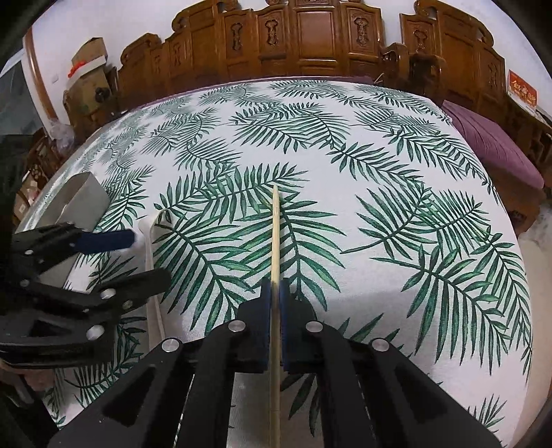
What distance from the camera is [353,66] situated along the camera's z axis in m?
0.785

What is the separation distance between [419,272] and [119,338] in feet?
0.782

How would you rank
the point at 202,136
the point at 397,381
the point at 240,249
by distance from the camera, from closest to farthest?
the point at 397,381, the point at 240,249, the point at 202,136

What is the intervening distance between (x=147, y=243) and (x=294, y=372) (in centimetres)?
17.5

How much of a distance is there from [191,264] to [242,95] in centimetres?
42.5

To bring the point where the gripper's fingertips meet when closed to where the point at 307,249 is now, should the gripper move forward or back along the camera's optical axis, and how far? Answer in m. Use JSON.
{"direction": "forward", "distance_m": 0.023}

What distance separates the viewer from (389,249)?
0.465 ft

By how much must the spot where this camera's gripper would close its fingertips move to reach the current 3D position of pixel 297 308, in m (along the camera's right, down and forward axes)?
(0.010, -0.001, -0.034)

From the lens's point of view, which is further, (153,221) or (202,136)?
(202,136)

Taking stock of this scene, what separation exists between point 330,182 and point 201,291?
5.79 inches

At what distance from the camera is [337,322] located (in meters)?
0.118

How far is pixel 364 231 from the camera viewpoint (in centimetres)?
15.5

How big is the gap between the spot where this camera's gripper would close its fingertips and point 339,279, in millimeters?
43

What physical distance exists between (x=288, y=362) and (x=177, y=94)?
164.7 centimetres

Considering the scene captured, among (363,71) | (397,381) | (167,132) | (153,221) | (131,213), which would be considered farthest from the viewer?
(363,71)

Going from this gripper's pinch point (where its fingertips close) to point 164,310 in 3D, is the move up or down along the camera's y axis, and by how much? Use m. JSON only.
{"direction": "down", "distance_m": 0.022}

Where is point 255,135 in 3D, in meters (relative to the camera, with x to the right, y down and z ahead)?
(-0.027, -0.133, 0.269)

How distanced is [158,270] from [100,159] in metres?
0.491

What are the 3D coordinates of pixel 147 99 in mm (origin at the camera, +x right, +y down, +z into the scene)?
(-1054, -1105, 1270)

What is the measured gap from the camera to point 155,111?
51.3cm

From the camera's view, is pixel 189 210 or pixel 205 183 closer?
pixel 189 210

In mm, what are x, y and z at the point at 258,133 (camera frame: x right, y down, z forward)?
(-22, -137, 272)

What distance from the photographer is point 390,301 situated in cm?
11.9

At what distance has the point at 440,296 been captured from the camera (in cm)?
11.2

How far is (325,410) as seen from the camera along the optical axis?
0.045 metres

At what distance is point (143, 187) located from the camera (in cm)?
24.1

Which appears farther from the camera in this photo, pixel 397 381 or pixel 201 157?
pixel 201 157
